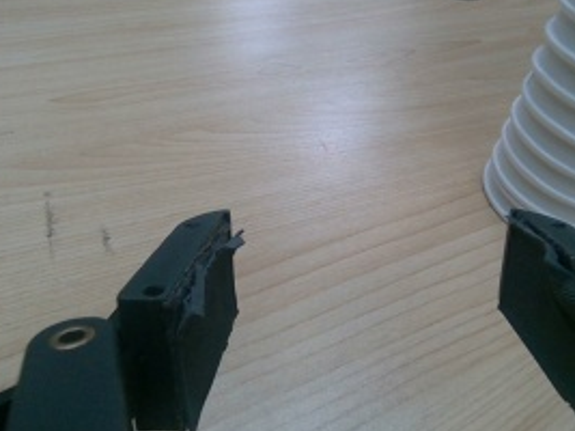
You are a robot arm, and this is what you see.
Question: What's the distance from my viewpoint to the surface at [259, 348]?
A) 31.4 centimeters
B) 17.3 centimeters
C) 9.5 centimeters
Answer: B

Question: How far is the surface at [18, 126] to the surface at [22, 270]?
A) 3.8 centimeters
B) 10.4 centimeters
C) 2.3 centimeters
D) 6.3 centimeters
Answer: B

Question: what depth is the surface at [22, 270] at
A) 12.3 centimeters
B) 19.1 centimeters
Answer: B

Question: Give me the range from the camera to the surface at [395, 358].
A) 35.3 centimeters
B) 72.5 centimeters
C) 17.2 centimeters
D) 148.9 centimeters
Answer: C

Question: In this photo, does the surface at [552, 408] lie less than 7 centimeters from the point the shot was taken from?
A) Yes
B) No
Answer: B

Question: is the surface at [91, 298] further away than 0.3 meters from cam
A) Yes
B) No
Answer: B

